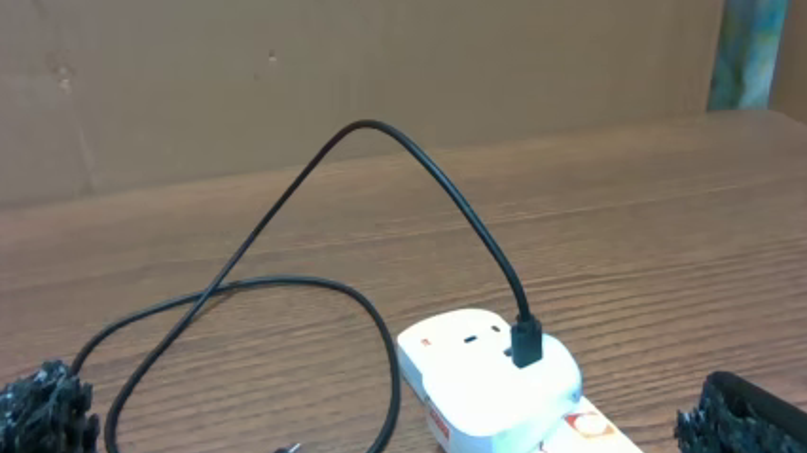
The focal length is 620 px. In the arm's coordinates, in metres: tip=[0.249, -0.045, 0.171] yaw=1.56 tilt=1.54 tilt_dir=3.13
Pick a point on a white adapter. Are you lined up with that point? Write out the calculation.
White adapter: at (495, 402)
Spot straight below the gripper: below the picture
Error right in the picture ≈ 0.032 m
Error up in the picture ≈ 0.125 m
Picture right, in the arm's axes = (cos(yaw), sin(yaw)) = (cos(1.56), sin(1.56)) = (0.011, 1.000)
Picture up, in the arm's axes = (-sin(yaw), cos(yaw)) = (-1.000, 0.011)
Move = error right * picture right + error up * picture up = 0.032 * (0.011, 1.000) + 0.125 * (-1.000, 0.011) = (-0.125, 0.033) m
Target = tip + move = (0.249, -0.045) + (-0.125, 0.033) = (0.124, -0.012) m
Length of the move = sqrt((-0.125)^2 + 0.033^2) = 0.129 m
Lined up (within 0.02 m)? 0.129 >= 0.02, so no
